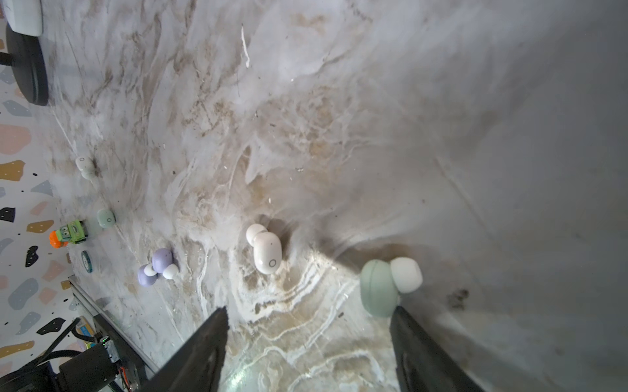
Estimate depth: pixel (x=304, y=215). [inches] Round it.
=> 5
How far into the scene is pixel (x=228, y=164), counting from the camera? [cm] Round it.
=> 14
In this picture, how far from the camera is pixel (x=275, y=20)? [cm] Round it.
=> 10
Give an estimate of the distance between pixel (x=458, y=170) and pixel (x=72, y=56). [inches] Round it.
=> 16
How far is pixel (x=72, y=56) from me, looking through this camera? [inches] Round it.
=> 10
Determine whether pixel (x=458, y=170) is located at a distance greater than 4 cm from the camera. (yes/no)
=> yes
